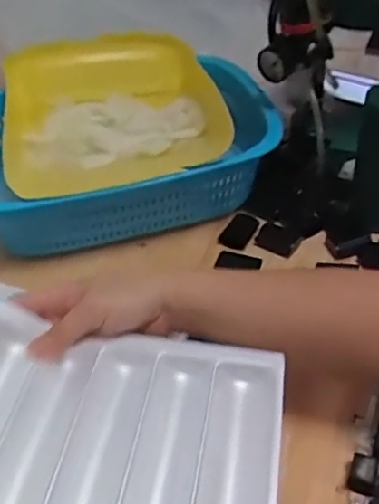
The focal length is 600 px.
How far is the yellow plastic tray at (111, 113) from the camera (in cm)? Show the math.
Edges: (2, 149), (230, 111)
Physical size: about 29.9 cm
Apparent size = sqrt((230 - 2)^2 + (149 - 111)^2) = 231 px
Depth = focal length * physical size / apparent size = 600 * 29.9 / 231 = 77.7 cm
